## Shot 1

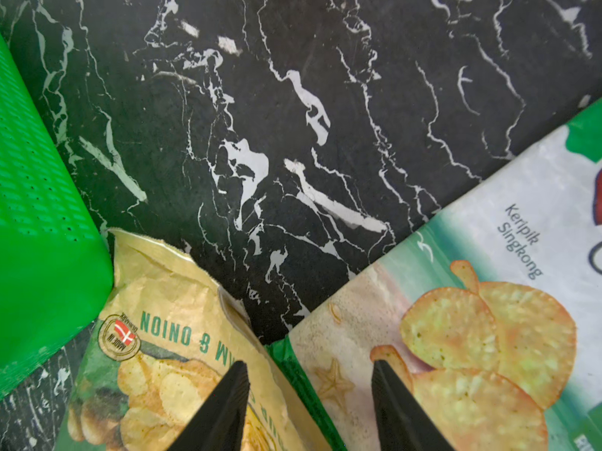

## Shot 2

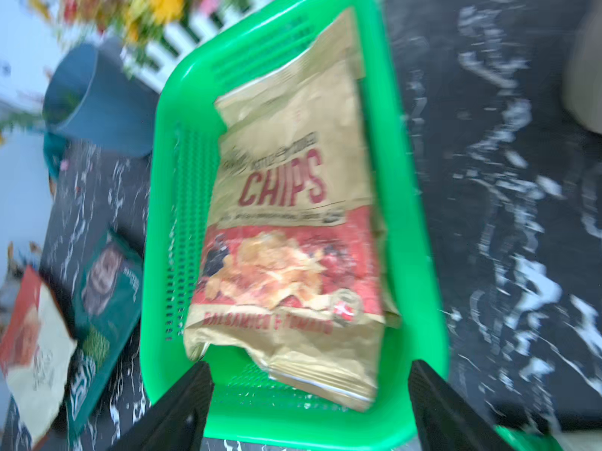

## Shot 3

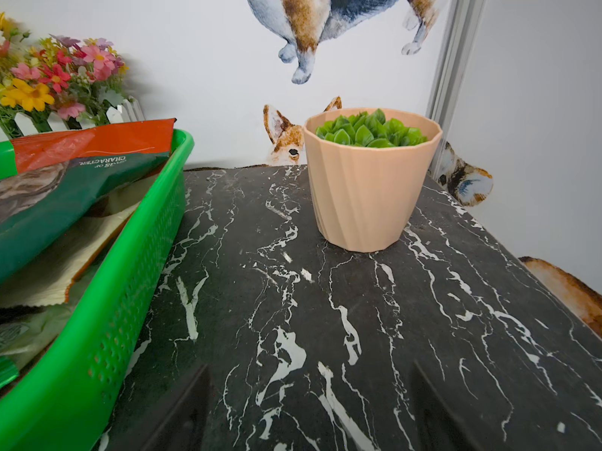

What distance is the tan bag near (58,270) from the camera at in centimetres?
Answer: That's 16.5 cm.
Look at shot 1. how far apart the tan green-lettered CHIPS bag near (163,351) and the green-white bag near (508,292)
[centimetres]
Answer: About 19.4 cm apart.
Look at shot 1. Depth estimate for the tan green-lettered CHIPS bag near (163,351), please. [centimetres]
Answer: Roughly 15.6 cm from the viewpoint.
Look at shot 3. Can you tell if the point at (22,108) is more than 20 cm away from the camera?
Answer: Yes
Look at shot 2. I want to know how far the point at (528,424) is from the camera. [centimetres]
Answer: The depth is 19.2 cm.
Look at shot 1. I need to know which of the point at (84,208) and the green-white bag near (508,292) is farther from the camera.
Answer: The point at (84,208), I'd say.
